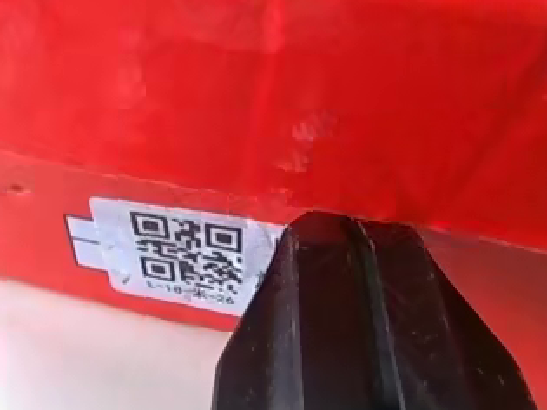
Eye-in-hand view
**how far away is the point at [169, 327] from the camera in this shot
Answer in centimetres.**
13.9 centimetres.

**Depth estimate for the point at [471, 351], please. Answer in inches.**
Depth: 2.7 inches.

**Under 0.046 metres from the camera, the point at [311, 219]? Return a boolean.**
false

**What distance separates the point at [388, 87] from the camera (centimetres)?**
About 6.7 centimetres.

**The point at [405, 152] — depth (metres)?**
It's roughly 0.071 metres from the lens.

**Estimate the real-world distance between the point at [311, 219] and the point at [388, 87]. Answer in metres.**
0.023 metres or so.

